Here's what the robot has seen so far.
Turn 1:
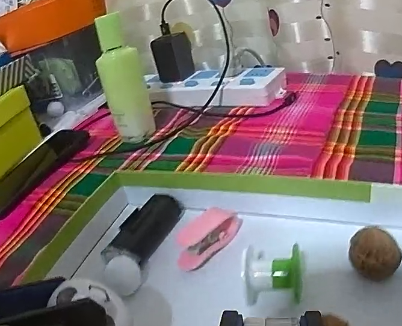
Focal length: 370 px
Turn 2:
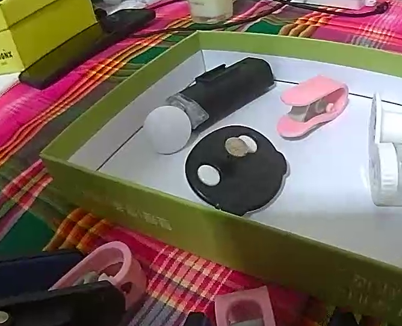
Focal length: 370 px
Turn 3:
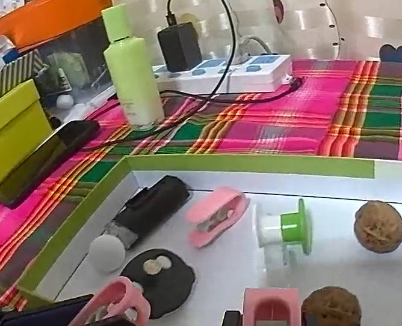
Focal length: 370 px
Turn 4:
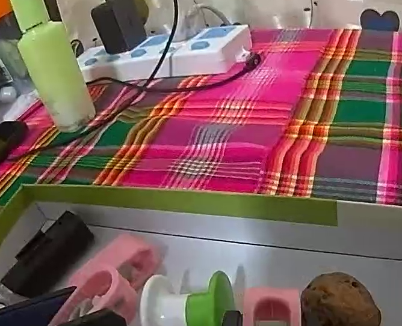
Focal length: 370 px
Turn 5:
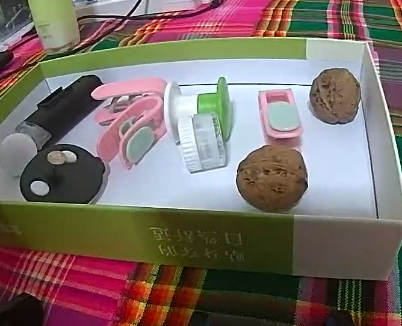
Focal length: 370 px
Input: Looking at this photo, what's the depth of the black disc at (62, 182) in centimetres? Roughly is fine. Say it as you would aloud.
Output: Eighteen centimetres
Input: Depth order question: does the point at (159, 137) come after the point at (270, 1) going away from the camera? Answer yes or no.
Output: No
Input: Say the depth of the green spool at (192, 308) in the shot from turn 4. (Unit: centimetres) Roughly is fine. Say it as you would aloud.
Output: Thirteen centimetres
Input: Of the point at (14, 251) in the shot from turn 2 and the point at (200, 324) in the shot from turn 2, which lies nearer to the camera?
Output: The point at (200, 324) in the shot from turn 2
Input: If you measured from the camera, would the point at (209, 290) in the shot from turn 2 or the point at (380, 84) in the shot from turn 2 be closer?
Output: The point at (209, 290) in the shot from turn 2
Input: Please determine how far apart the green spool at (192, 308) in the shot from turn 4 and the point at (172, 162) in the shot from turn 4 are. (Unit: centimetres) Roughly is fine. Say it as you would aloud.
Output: Fourteen centimetres
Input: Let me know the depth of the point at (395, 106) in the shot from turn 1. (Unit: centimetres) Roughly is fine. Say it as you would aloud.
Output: Thirty-eight centimetres
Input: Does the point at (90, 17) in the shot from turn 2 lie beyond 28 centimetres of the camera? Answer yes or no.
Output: Yes
